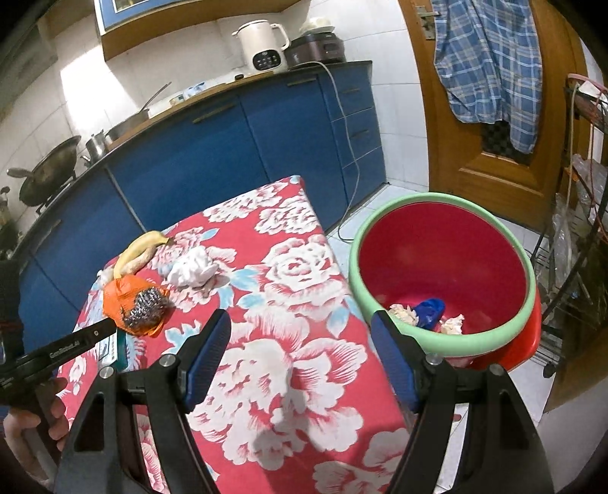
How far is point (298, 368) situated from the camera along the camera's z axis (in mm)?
172

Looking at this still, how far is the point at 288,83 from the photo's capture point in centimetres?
71.4

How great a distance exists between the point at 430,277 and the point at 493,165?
880 mm

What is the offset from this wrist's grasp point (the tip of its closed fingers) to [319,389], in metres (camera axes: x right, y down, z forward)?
(0.012, 0.067, 0.025)

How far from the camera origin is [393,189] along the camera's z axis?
131.4 centimetres

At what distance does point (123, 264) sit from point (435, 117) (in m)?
1.292

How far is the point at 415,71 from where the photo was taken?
2.510 feet

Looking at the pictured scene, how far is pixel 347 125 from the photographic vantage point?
986 millimetres

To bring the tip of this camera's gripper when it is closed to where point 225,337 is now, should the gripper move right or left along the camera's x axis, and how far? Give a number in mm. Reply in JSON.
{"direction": "left", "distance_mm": 39}

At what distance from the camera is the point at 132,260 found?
1.212ft

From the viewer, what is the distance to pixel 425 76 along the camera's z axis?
2.392 ft

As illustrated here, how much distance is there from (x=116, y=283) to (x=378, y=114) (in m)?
1.364

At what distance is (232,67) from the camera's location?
95.7cm

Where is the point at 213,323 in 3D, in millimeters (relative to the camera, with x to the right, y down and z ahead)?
(-41, 33, 100)

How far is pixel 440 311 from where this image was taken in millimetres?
403

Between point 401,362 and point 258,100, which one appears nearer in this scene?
point 401,362

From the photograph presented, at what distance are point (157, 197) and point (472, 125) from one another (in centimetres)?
128.3

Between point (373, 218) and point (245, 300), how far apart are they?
196mm

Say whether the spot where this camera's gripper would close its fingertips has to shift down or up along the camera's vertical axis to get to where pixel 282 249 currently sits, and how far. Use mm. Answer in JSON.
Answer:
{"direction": "up", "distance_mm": 39}

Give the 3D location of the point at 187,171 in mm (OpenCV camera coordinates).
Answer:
(-354, -249, 628)

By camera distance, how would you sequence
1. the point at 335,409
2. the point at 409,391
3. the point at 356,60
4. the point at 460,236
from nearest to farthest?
the point at 409,391 → the point at 335,409 → the point at 460,236 → the point at 356,60

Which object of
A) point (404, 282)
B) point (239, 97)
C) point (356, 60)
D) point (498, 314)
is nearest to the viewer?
point (498, 314)

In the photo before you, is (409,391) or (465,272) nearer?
(409,391)

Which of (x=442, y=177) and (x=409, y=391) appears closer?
(x=409, y=391)

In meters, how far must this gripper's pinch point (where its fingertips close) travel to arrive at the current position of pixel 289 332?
0.081

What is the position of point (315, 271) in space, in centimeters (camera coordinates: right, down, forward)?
(1.4, 2.1, 24.7)

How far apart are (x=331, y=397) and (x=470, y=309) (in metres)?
0.354
